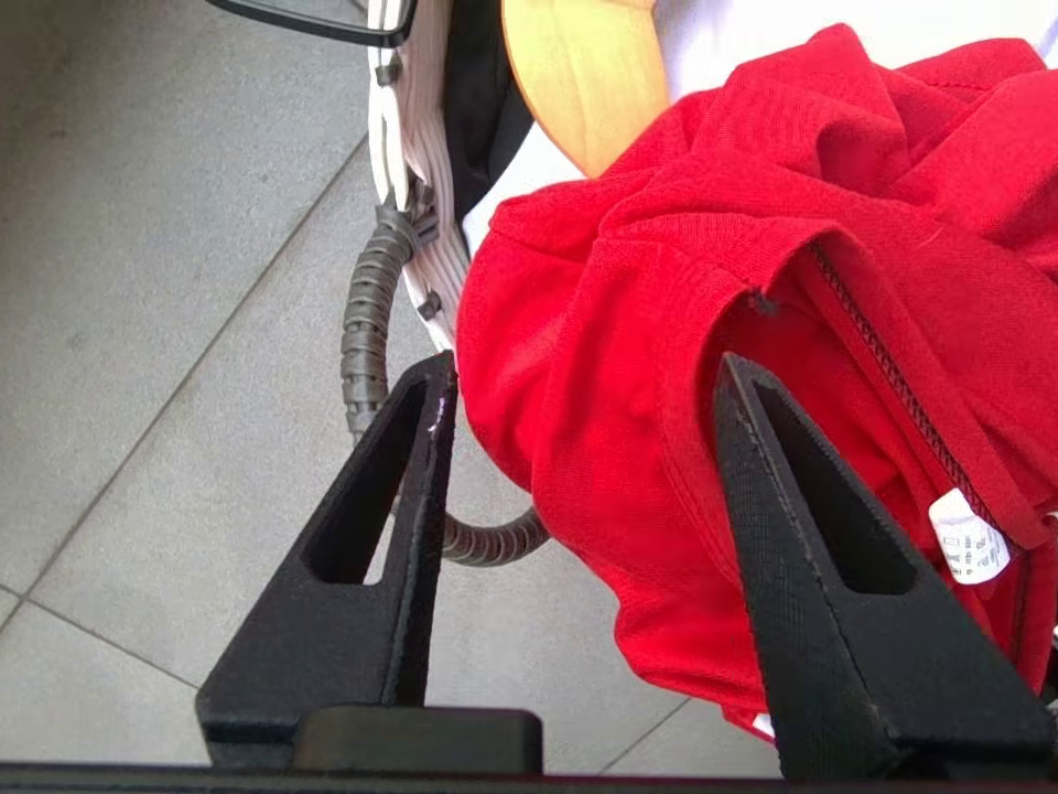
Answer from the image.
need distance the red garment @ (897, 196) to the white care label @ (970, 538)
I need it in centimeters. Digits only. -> 8.7
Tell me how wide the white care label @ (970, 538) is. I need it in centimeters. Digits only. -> 1.2
